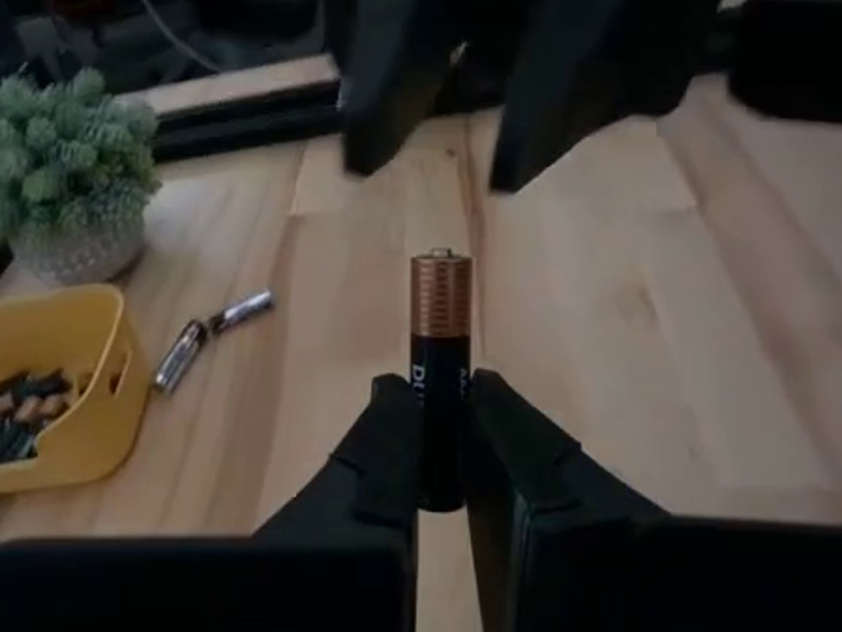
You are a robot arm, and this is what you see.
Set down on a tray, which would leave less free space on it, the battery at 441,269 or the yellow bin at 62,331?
The yellow bin

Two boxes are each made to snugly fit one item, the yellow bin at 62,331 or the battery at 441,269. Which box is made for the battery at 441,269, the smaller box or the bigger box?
The smaller box

